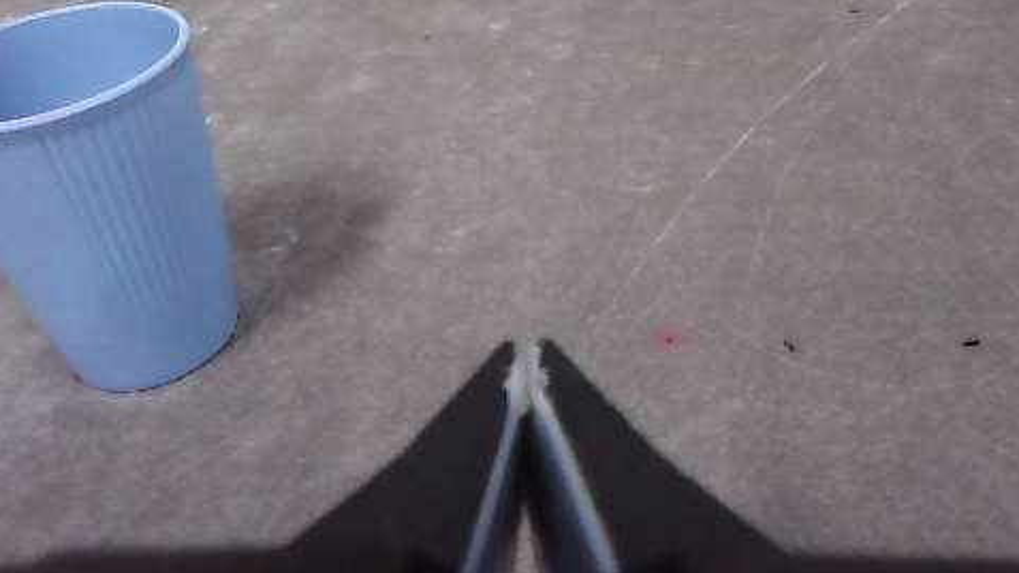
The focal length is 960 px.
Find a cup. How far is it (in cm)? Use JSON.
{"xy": [86, 189], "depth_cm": 25.3}
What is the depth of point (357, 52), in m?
0.512
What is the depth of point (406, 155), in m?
0.417
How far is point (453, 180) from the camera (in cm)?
39.6
